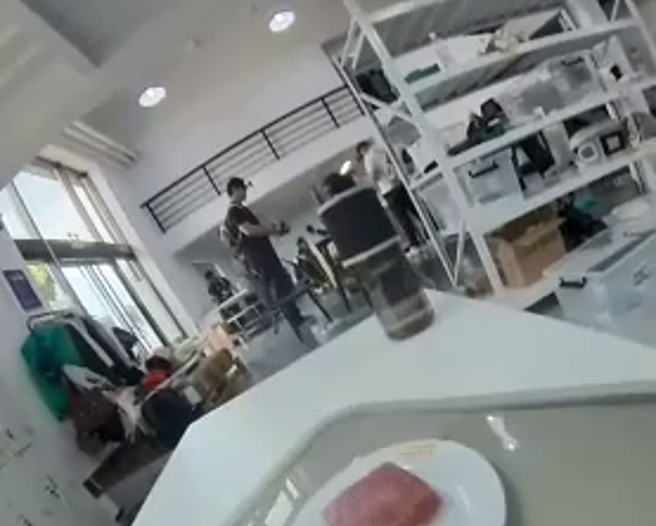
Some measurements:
Report the depth value at the surface at 640,252. (in feet)
=> Around 4.9 ft
Give a pixel on the meat, and its distance along the optical axis in feet.
=> 384,503, 0.6 ft
Estimate how far the surface at 76,494 lies from the surface at 462,257 in the physical scene. (in feet)
=> Around 9.6 ft
